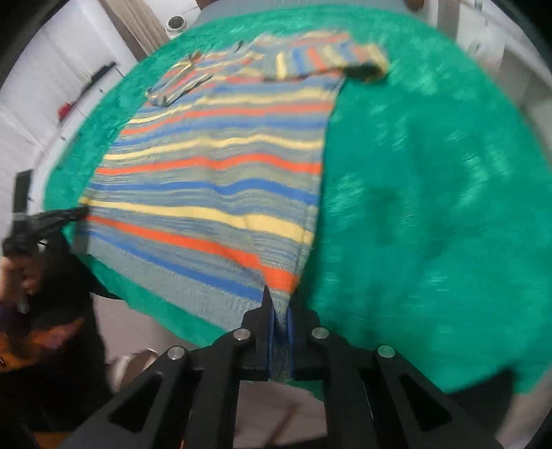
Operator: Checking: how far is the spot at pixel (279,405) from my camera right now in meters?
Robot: 0.574
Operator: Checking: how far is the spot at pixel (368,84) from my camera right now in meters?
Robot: 0.209
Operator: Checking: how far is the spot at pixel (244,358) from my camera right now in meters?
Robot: 0.070
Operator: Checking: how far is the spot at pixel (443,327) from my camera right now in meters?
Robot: 0.107
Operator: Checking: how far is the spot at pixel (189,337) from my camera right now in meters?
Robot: 0.147
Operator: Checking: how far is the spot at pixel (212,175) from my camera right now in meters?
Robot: 0.188
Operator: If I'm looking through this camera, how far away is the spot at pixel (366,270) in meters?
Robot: 0.137
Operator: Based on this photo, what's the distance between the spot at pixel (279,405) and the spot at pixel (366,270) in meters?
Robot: 0.719
